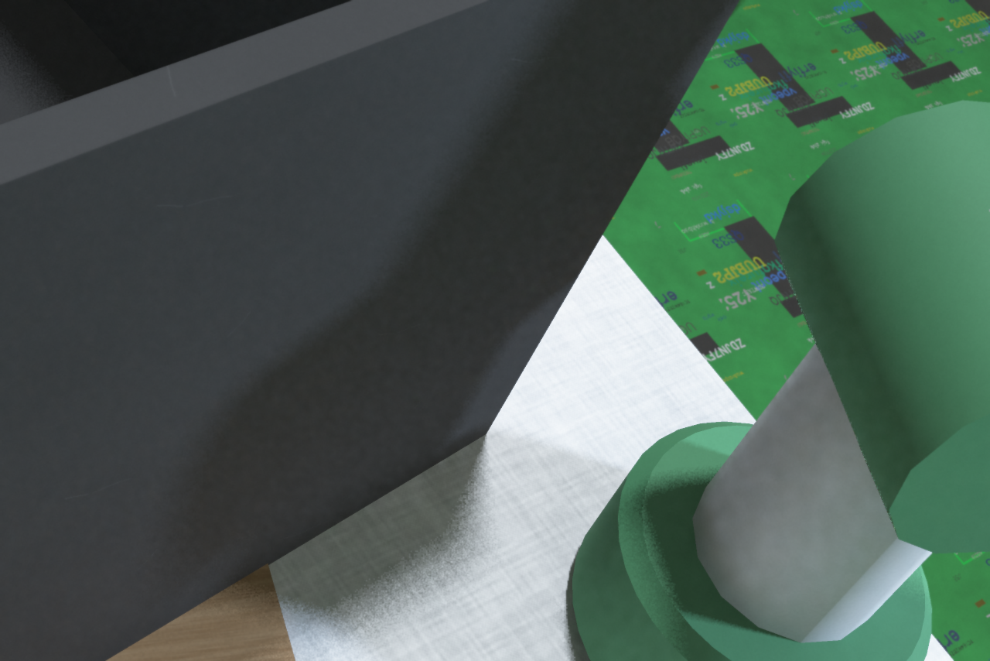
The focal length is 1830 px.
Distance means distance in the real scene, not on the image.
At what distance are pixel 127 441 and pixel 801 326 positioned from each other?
1621mm

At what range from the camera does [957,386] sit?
314mm

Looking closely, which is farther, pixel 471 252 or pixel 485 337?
pixel 485 337

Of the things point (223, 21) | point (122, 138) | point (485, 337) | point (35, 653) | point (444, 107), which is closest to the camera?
point (122, 138)

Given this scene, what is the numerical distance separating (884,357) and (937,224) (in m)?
0.03

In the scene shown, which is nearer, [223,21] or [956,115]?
[956,115]

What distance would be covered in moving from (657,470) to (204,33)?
0.15 metres

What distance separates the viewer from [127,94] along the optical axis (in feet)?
0.76

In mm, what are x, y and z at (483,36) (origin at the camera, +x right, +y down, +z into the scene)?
(-2, -44, 277)

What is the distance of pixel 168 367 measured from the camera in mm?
286

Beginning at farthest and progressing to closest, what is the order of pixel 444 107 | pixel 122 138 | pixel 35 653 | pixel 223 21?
pixel 223 21 → pixel 35 653 → pixel 444 107 → pixel 122 138

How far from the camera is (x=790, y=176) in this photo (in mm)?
2023

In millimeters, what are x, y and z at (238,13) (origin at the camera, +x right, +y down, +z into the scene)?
(-61, -75, 435)

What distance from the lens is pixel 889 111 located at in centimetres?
216.7

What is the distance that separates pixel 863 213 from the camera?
33.8 cm

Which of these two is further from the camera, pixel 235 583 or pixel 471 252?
pixel 235 583

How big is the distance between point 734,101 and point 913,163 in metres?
1.76

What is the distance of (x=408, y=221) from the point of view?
311 mm

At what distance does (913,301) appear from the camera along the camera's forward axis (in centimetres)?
32.5

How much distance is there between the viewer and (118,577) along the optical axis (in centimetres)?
34.0

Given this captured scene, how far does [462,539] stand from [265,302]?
14.2 cm

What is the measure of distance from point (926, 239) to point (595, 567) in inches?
4.65

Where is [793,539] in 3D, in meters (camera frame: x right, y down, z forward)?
(0.061, 0.042, 0.371)
